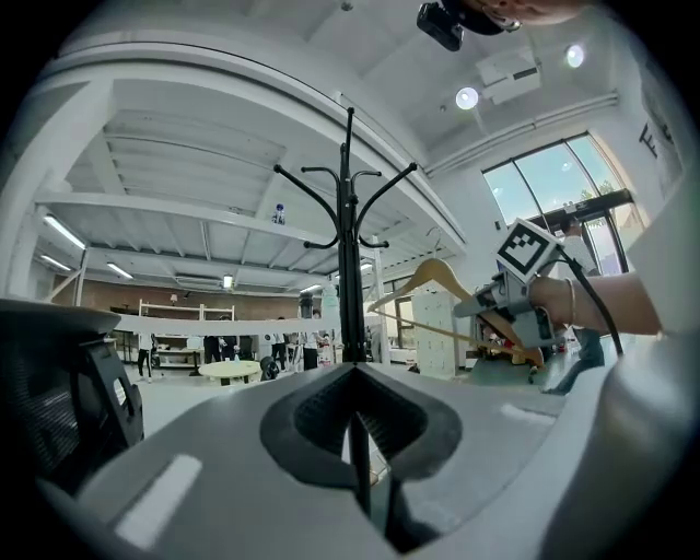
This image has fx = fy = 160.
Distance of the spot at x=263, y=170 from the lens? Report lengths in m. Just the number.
1.32
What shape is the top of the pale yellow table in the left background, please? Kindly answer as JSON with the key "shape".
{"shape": "round"}
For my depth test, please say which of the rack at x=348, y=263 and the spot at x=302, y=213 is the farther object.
spot at x=302, y=213
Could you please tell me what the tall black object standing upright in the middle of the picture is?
It is a coat rack with curved arms.
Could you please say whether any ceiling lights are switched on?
Yes, they are.
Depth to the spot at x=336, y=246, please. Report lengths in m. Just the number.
0.87
